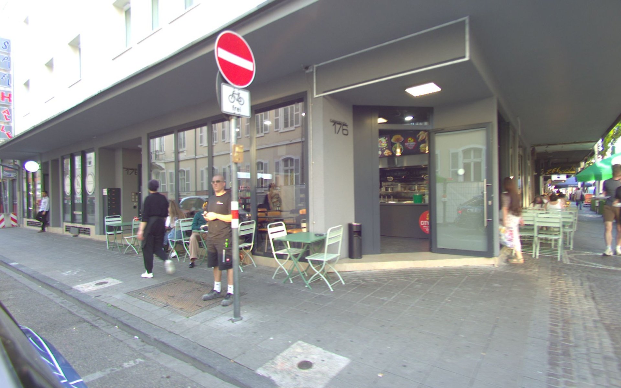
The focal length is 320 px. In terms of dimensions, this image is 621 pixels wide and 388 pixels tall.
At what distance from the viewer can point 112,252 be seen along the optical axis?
332 inches

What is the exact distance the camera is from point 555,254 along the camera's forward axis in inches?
269

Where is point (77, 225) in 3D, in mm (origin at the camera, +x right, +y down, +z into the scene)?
(-8708, 1195, 12288)

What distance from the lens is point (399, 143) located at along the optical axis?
10.1 meters

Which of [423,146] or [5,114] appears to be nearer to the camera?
[423,146]

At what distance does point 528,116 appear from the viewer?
948 centimetres

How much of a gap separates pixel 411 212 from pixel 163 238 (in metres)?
5.93

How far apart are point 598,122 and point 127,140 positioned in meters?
14.8

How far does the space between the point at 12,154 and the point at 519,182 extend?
775 inches

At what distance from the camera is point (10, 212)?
765 inches

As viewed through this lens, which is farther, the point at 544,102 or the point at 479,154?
the point at 544,102

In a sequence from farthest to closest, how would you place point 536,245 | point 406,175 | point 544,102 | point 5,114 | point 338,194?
point 5,114, point 406,175, point 544,102, point 536,245, point 338,194

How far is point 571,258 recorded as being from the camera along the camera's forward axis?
20.4 ft

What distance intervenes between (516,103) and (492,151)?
3602 millimetres

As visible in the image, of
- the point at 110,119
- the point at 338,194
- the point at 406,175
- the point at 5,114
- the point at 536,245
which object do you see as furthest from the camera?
the point at 5,114

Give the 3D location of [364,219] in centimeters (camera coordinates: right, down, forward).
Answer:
(110, 48, 608)

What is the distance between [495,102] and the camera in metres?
5.69

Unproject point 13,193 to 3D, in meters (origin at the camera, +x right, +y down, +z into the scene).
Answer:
(-17.62, 0.06, 19.46)

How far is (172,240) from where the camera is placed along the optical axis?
19.0 ft

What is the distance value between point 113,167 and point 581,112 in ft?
48.3

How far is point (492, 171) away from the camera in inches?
221

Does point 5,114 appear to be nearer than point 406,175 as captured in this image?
No

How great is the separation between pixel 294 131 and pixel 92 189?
1232 centimetres
